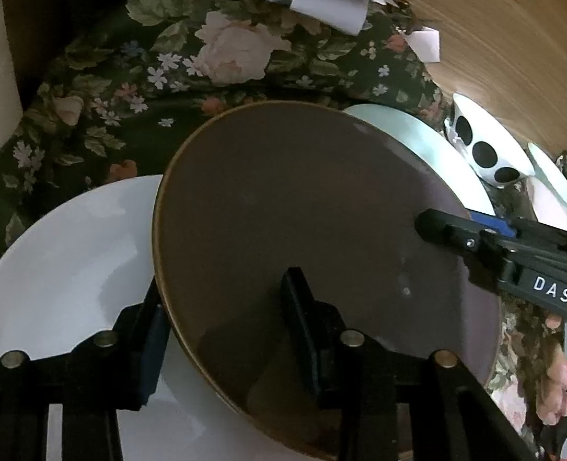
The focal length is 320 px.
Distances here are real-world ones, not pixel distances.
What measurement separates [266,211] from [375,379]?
99mm

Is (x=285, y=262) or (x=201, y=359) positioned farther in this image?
(x=285, y=262)

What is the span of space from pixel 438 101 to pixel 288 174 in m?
0.236

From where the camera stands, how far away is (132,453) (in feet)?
0.315

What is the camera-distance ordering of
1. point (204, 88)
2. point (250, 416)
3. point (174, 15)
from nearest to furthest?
point (250, 416) → point (174, 15) → point (204, 88)

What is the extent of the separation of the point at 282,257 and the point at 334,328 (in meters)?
0.058

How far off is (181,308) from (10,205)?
81mm

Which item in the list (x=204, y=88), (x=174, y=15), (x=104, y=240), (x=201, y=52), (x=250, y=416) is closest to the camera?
(x=250, y=416)

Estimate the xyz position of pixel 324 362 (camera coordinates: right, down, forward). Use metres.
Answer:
(0.012, 0.035, 0.080)

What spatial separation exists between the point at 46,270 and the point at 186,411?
0.274ft

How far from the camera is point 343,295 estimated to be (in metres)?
0.149

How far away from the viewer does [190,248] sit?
115 mm

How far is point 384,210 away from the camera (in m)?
0.190

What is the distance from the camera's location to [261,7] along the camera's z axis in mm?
157

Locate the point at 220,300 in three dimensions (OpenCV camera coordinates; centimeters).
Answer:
(-2.2, 2.6, 11.4)

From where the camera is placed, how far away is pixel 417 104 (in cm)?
27.4

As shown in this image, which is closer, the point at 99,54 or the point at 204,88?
the point at 99,54

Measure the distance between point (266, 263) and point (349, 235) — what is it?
0.056 meters

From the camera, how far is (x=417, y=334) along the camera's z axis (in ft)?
0.480

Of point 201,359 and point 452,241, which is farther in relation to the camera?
point 452,241

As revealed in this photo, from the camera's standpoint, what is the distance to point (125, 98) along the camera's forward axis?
0.181m

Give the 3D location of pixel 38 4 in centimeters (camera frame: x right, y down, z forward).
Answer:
(-14.8, -14.0, 11.8)

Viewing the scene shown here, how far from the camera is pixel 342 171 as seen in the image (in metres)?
0.189
